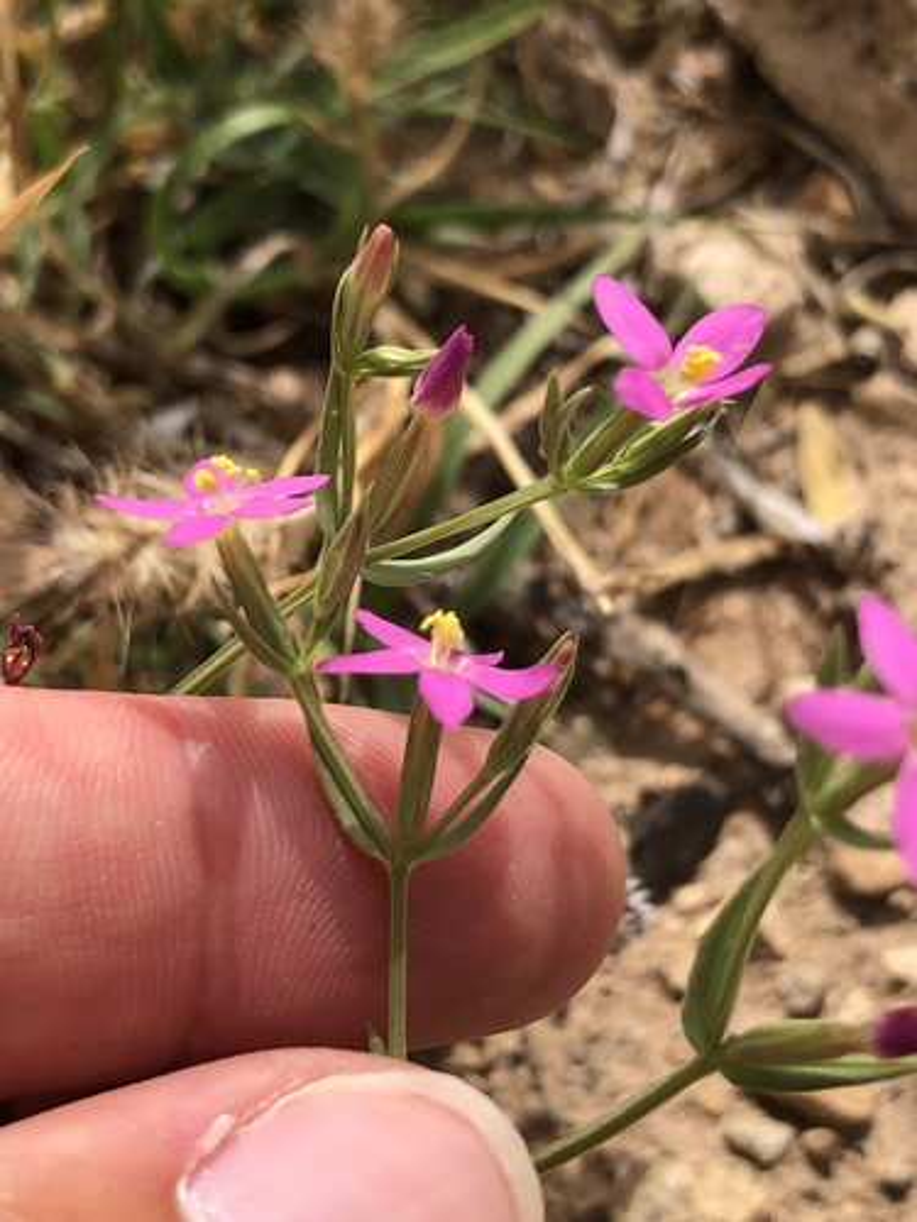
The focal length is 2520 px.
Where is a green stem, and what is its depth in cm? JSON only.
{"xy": [377, 556], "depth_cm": 13.0}
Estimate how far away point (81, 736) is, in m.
0.14
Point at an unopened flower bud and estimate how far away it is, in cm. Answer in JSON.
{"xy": [443, 375], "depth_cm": 12.4}
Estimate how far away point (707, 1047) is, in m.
0.13
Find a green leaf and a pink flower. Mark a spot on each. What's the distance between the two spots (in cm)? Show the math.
Green leaf: pixel (737, 939), depth ≈ 12.5 cm
Pink flower: pixel (441, 665), depth ≈ 12.2 cm
Difference in the image plane ≈ 2.0 cm
Depth difference = 12.5 - 12.2 = 0.3 cm
Total distance = √(difference in the image plane² + depth difference²) = √(2.0² + 0.3²) = 2.0 cm
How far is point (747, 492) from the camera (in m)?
0.19
